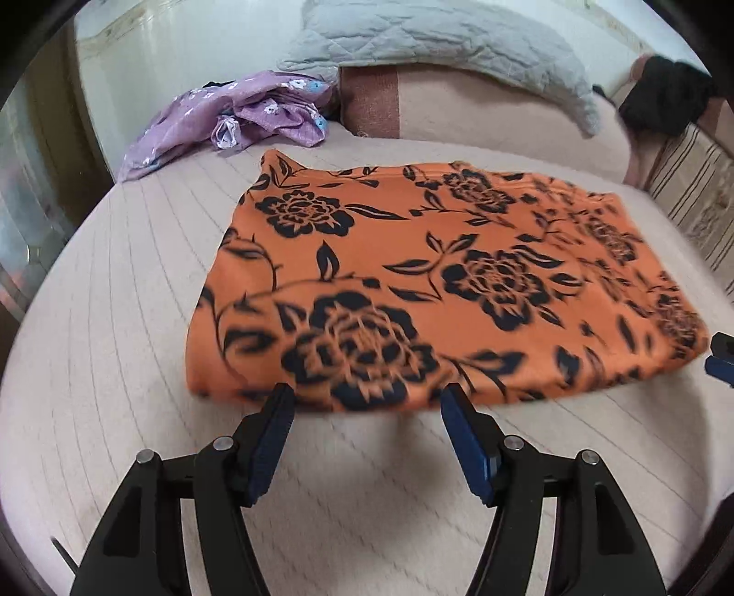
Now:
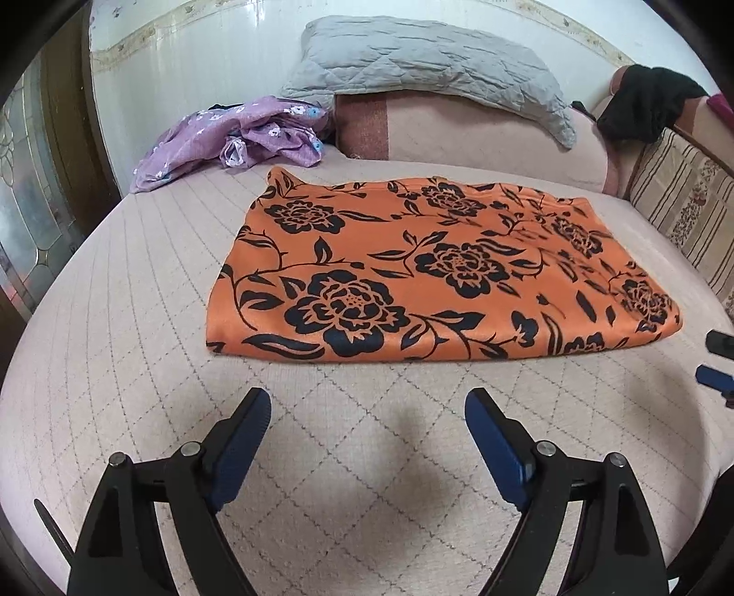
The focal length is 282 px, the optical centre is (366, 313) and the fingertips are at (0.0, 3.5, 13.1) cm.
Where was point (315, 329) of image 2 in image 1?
[320, 382]
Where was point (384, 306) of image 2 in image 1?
[407, 344]
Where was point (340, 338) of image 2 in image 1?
[352, 395]
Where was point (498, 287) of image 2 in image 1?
[540, 314]
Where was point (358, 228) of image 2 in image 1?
[370, 229]
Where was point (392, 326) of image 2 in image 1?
[417, 374]
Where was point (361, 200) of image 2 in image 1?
[372, 190]
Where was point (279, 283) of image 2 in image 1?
[273, 312]
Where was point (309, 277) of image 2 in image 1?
[311, 302]
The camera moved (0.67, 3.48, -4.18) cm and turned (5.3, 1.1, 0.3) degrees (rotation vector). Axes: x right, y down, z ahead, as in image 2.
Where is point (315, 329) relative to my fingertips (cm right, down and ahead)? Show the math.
In image 1: (320, 382)
Lens distortion: small
Without the rotation = (320, 382) rotated by (-5.3, -1.1, -0.3) degrees = (314, 411)
Disparity in y = 411 - 329 = 82 px
Pixels from centre = 411 - 313 = 98 px
Depth = (focal length * move down - pixels from centre * move ahead) / disparity = (282 * 3.48 - 98 * (-4.18)) / 82 = (981.36 - (-409.64)) / 82 = 1391 / 82 = 17.0 cm
Right of the camera = (x - centre x) * depth / focal length = (315 - 366) * 17.0 / 282 = -3.1 cm
Down from the camera = (y - centre y) * depth / focal length = (329 - 313) * 17.0 / 282 = 1.0 cm
From the fingertips = (right, down, depth) - fingertips = (-3.1, 1.0, 17.0) - (0.0, 3.5, 13.1) = (-3.1, -2.5, 3.9) cm
Would closing now pinch that exact spot? no
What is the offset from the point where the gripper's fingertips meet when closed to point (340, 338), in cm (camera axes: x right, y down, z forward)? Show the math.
In image 1: (352, 395)
Lens distortion: small
Without the rotation = (352, 395) rotated by (-5.3, -1.1, -0.3) degrees = (347, 424)
Disparity in y = 424 - 338 = 86 px
Pixels from centre = 424 - 313 = 111 px
Depth = (focal length * move down - pixels from centre * move ahead) / disparity = (282 * 3.48 - 111 * (-4.18)) / 86 = (981.36 - (-463.98)) / 86 = 1445.34 / 86 = 16.8 cm
Right of the camera = (x - centre x) * depth / focal length = (340 - 366) * 16.8 / 282 = -1.5 cm
Down from the camera = (y - centre y) * depth / focal length = (338 - 313) * 16.8 / 282 = 1.5 cm
From the fingertips = (right, down, depth) - fingertips = (-1.5, 1.5, 16.8) - (0.0, 3.5, 13.1) = (-1.5, -2.0, 3.7) cm
Would closing now pinch that exact spot? no
